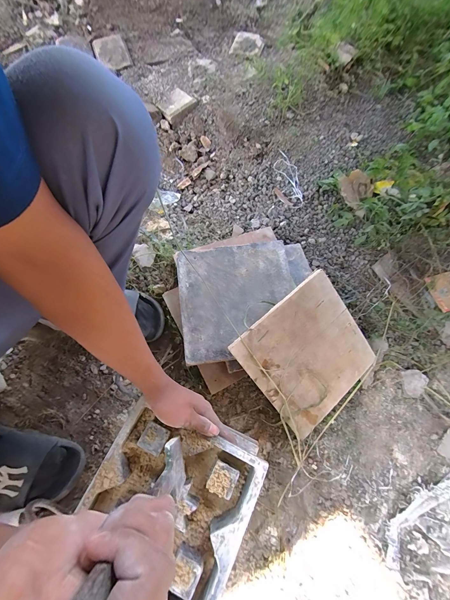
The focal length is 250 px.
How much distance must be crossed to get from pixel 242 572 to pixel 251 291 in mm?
504

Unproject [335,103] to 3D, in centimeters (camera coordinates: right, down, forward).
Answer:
(32.9, -58.6, 73.0)

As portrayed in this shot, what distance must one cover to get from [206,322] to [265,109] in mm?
664

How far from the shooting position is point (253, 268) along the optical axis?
54.7 centimetres

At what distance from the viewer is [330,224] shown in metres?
0.653

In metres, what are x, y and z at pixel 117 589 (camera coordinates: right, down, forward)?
(-0.049, 0.132, 0.116)

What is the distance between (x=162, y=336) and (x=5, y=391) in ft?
1.064

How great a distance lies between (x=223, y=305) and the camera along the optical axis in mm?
529

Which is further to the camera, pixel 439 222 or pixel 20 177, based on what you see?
pixel 439 222

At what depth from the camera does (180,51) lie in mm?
818

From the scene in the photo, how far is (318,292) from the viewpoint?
481 mm

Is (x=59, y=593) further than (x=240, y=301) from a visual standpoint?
No

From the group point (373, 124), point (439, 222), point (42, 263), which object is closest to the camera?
point (42, 263)

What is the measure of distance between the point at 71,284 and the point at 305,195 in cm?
62.2

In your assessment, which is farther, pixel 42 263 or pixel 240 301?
pixel 240 301

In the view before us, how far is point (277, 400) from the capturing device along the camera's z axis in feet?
1.573

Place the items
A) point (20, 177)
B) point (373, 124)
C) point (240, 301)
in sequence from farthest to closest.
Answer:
point (373, 124) → point (240, 301) → point (20, 177)

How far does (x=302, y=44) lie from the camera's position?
0.843m

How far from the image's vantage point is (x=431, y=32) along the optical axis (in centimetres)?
75.8

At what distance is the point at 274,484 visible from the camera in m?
0.485

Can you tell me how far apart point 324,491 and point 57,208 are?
0.623 metres

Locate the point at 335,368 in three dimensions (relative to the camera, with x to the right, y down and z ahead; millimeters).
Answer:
(227, 141, 508)

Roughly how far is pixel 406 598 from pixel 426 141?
1.020 metres
